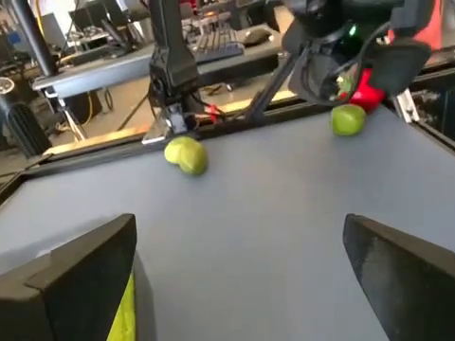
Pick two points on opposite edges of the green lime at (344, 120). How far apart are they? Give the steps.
True size ≈ 4.8 cm
Edges: (331, 120), (365, 120)
Apparent size = 365 - 331 = 34 px
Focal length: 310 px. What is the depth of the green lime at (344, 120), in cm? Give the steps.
Depth = focal length * true size / apparent size = 310 * 4.8 / 34 = 43.8 cm
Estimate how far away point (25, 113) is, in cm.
141.4
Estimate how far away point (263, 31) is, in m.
1.001
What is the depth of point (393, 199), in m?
0.328
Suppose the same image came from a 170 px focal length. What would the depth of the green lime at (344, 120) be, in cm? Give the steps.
Depth = focal length * true size / apparent size = 170 * 4.8 / 34 = 24.0 cm
